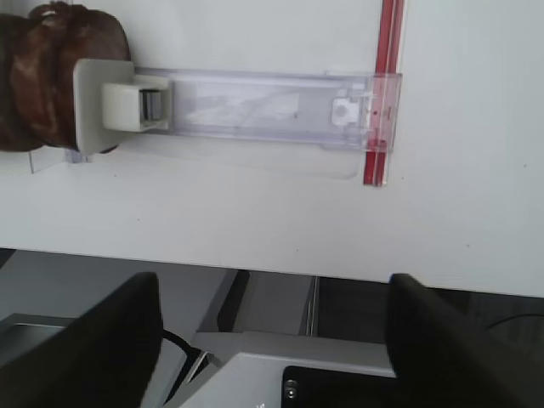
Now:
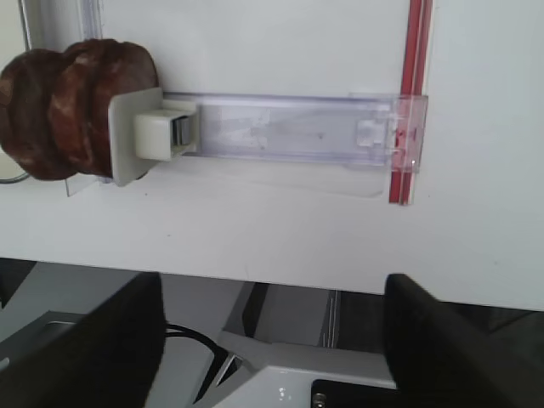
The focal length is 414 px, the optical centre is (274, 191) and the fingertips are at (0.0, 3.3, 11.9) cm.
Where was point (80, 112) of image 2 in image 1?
[44, 75]
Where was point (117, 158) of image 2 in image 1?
[82, 125]
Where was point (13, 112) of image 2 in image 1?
out of view
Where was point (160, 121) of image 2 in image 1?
[128, 90]
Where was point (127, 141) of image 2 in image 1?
[94, 110]
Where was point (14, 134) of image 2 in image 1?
out of view
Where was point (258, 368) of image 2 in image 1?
[229, 358]
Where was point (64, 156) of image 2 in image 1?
[26, 124]
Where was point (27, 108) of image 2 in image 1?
out of view
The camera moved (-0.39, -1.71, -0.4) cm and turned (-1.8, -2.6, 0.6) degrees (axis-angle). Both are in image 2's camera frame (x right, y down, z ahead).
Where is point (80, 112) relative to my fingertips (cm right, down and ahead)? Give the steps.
Match in image 1: (44, 75)
Lens distortion: small
Corrected for the turn = (44, 75) rotated by (1.8, 2.6, -0.6) degrees = (65, 66)
Parallax in y = 66 - 112 = -46 px
Pixels from centre = 66 - 191 = -125 px
Depth = (focal length * move down - pixels from centre * move ahead) / parallax = (414 * (-1.71) - (-125) * (-0.4)) / (-46) = (-707.94 - 50) / (-46) = -757.94 / (-46) = 16.5 cm
Right of the camera = (x - centre x) * depth / focal length = (80 - 274) * 16.5 / 414 = -7.7 cm
Down from the camera = (y - centre y) * depth / focal length = (112 - 191) * 16.5 / 414 = -3.1 cm
From the fingertips = (right, down, depth) - fingertips = (-7.7, -3.1, 16.5) - (0.0, 3.3, 11.9) = (-7.7, -6.4, 4.6) cm
Would closing now pinch that exact spot? no
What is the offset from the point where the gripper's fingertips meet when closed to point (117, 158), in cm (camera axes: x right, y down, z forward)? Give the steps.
Match in image 1: (82, 125)
Lens distortion: small
Corrected for the turn = (82, 125) rotated by (1.8, 2.6, -0.6) degrees = (103, 115)
Parallax in y = 115 - 158 = -43 px
Pixels from centre = 115 - 191 = -76 px
Depth = (focal length * move down - pixels from centre * move ahead) / parallax = (414 * (-1.71) - (-76) * (-0.4)) / (-43) = (-707.94 - 30.4) / (-43) = -738.34 / (-43) = 17.2 cm
Right of the camera = (x - centre x) * depth / focal length = (117 - 274) * 17.2 / 414 = -6.5 cm
Down from the camera = (y - centre y) * depth / focal length = (158 - 191) * 17.2 / 414 = -1.4 cm
From the fingertips = (right, down, depth) - fingertips = (-6.5, -1.4, 17.2) - (0.0, 3.3, 11.9) = (-6.5, -4.7, 5.3) cm
Would closing now pinch that exact spot? no
